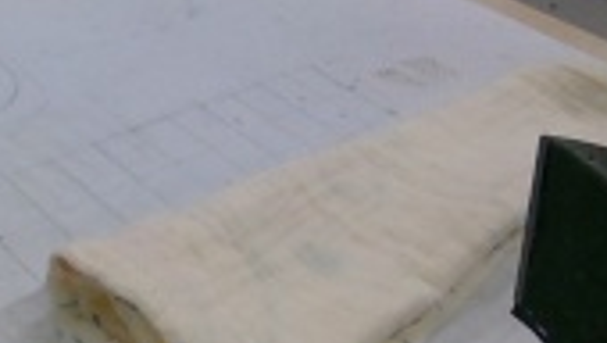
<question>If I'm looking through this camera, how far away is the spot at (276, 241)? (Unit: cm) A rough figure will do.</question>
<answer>24</answer>
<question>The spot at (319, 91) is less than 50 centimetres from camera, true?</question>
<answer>yes</answer>
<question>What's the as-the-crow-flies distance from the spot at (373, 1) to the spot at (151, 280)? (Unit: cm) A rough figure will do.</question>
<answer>34</answer>
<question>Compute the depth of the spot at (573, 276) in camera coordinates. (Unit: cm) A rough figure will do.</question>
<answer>10</answer>
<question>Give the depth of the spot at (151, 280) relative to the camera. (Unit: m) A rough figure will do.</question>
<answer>0.19</answer>
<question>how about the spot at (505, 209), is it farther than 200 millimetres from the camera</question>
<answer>yes</answer>
